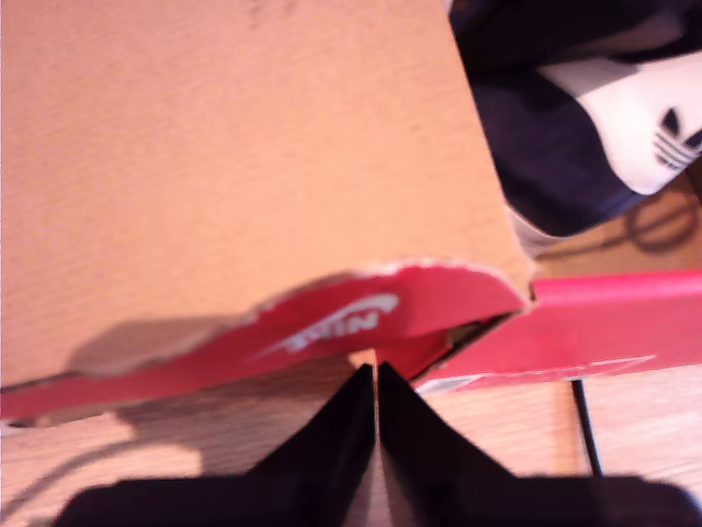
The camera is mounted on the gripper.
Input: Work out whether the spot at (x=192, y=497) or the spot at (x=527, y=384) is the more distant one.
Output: the spot at (x=527, y=384)
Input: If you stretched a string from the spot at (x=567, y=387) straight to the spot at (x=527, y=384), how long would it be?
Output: 0.022 meters
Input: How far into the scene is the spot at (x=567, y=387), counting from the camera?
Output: 0.226 meters
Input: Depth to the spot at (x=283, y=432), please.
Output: 0.189 meters
